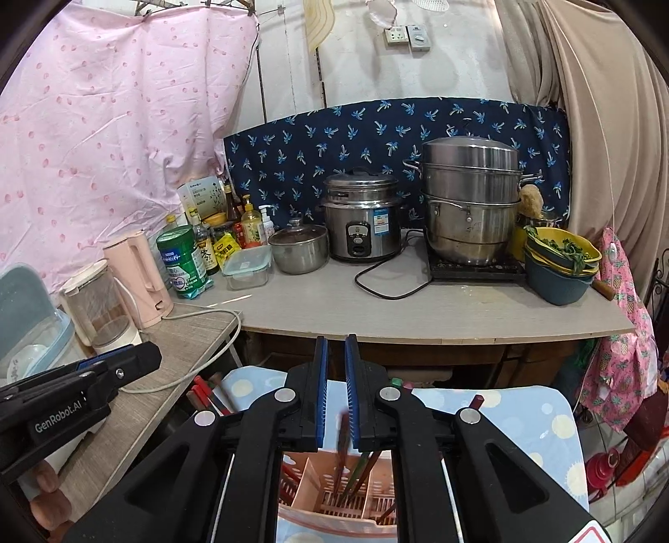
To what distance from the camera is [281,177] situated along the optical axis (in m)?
1.022

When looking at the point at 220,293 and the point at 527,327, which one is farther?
the point at 220,293

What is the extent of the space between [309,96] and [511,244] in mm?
967

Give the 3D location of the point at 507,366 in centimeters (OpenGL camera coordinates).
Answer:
(51.3, -25.6, -62.1)

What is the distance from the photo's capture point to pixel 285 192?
1064mm

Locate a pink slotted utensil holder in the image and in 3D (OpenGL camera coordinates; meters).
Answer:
(335, 498), at (-0.002, -0.277, -0.244)

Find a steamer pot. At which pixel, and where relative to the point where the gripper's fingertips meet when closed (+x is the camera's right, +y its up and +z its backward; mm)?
(472, 196), offset (318, 233, -395)

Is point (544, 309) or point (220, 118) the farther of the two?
point (220, 118)

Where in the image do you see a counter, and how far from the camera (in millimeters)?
(460, 308), 543 millimeters

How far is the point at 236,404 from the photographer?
0.417 m

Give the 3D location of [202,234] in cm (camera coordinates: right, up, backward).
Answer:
(-46.2, 16.1, -80.3)

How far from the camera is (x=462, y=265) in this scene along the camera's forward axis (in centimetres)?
62.5

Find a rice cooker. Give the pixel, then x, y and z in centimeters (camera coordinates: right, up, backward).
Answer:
(361, 226), at (7.0, 15.5, -72.2)

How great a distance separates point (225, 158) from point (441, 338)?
43.79 inches

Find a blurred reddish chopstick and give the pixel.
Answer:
(343, 430)

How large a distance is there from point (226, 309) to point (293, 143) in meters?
0.687

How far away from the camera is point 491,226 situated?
54.4 cm

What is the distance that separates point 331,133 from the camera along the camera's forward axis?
862 millimetres

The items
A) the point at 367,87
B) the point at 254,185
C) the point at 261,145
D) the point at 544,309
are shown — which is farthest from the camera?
the point at 254,185

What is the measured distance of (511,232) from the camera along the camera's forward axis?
22.41 inches

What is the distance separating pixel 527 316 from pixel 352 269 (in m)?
0.511

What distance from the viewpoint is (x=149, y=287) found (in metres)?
0.526
